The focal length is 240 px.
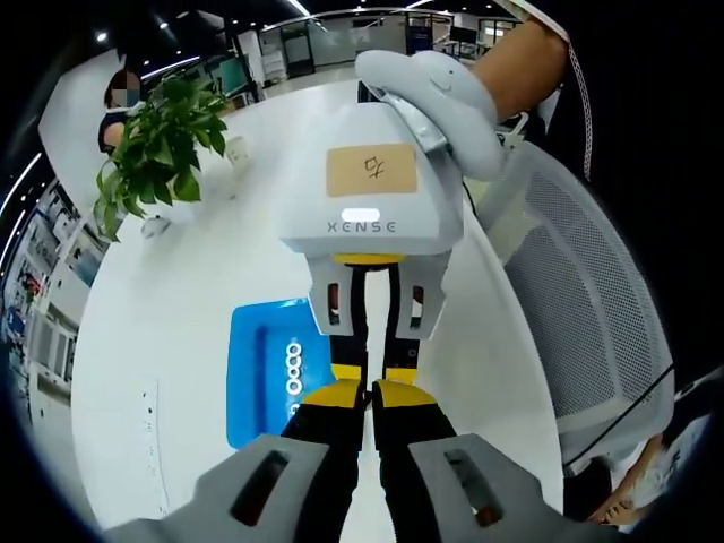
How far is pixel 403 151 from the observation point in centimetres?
6.1

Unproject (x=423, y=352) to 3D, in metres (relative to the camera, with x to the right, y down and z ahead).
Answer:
(0.067, 0.093, 0.261)

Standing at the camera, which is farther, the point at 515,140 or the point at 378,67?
the point at 515,140

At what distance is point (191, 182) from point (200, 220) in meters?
0.12

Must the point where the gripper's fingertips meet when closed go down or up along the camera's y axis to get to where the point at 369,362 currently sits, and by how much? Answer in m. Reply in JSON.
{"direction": "down", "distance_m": 0.045}

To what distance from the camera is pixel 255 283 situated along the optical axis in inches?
13.39

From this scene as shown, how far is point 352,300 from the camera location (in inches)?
5.63

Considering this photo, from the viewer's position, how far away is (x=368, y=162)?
6.2 centimetres

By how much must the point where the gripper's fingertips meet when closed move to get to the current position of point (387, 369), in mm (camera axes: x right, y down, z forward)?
(10, 4, 29)

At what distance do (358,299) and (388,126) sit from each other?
10.5 centimetres

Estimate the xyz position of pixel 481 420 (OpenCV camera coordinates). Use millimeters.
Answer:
(129, 165, 207)

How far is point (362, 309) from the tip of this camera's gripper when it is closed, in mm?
50

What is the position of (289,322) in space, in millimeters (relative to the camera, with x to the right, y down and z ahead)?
(-97, 64, 286)

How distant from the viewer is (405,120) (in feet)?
0.20

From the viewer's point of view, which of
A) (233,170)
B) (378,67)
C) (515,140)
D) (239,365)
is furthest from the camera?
(515,140)

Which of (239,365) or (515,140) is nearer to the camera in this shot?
(239,365)

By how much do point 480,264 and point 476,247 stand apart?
3.2 centimetres

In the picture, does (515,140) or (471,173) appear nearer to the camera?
(471,173)

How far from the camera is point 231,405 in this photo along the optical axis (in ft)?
0.64

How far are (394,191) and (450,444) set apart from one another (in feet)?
0.24

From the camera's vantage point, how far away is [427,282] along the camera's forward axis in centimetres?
13.1

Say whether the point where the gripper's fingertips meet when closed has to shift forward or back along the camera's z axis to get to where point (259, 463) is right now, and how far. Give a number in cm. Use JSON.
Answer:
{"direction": "back", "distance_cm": 7.2}

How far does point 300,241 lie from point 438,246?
0.04 metres

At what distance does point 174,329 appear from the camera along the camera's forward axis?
304 mm

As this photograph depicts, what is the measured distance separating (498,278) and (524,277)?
76 millimetres

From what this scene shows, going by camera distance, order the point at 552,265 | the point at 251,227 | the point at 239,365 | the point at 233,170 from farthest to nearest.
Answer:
the point at 233,170 > the point at 251,227 > the point at 552,265 > the point at 239,365

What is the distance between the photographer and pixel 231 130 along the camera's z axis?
845 mm
